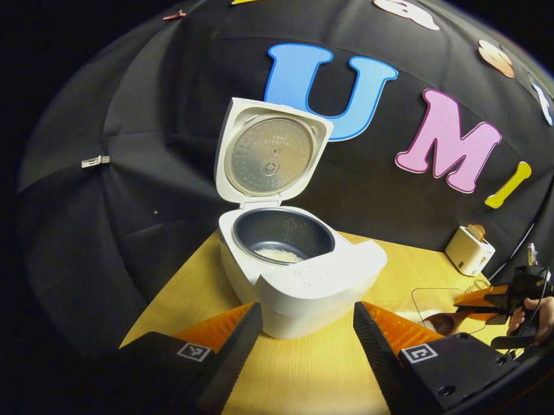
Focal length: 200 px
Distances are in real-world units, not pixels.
As the crow flies, the point at [199, 255] to the point at [229, 160] is 284 mm.
For the point at [442, 222] versus the point at [233, 262], closer to the camera is the point at [233, 262].
The camera is separated from the point at [252, 130] by 345 mm.
The camera's distance to the point at [328, 251] comes out to 360 mm.
